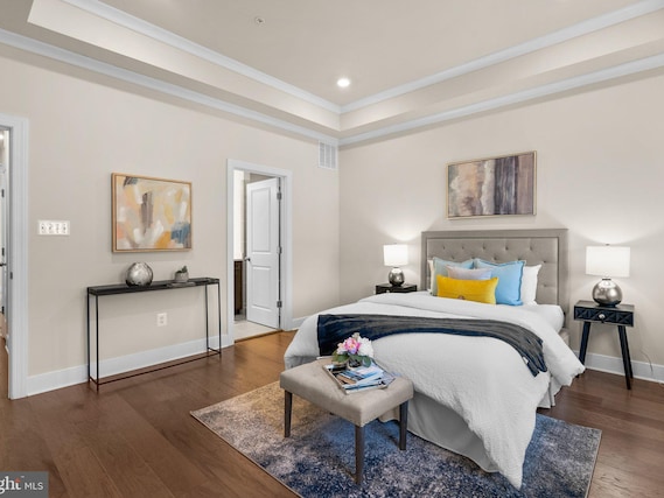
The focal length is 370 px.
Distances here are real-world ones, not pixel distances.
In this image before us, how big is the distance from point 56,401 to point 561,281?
4374 mm

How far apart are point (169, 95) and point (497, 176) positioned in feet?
11.2

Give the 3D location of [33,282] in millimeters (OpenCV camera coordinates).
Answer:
(-2316, 263, 2958)

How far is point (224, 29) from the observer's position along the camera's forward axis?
3.16 metres

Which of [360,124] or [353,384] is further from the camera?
[360,124]

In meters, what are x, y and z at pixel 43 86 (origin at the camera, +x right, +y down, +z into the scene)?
(-2.24, -1.26, 2.97)

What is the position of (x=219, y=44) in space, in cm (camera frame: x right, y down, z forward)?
(-101, -185, 340)

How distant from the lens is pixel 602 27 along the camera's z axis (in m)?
2.95

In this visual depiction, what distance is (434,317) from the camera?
2730mm

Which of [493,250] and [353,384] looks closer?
[353,384]

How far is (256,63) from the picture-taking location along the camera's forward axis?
12.3 feet

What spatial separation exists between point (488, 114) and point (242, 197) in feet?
12.4

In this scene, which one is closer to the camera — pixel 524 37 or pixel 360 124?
pixel 524 37

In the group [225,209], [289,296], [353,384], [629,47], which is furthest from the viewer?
[289,296]

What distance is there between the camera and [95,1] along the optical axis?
282cm

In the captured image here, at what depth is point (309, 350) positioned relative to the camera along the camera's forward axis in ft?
9.16

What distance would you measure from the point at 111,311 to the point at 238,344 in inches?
55.9

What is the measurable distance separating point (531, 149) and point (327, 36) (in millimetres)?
2271

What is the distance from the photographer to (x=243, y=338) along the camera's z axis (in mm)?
4527

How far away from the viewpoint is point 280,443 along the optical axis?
2217mm

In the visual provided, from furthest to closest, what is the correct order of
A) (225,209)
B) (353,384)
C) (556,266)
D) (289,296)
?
(289,296), (225,209), (556,266), (353,384)

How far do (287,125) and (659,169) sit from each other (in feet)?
12.4

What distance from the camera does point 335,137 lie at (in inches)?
209
